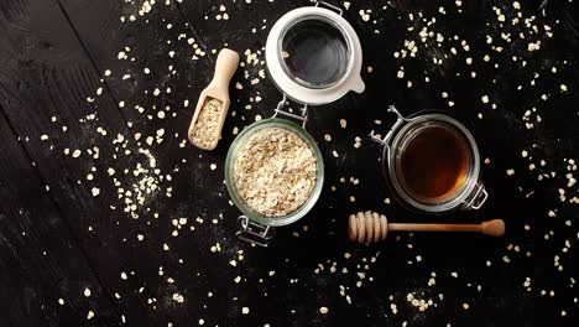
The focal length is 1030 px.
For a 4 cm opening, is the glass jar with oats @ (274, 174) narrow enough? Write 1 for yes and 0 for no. 0
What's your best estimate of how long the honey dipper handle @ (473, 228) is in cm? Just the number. 11.6
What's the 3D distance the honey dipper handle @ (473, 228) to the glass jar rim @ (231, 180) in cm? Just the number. 24.8
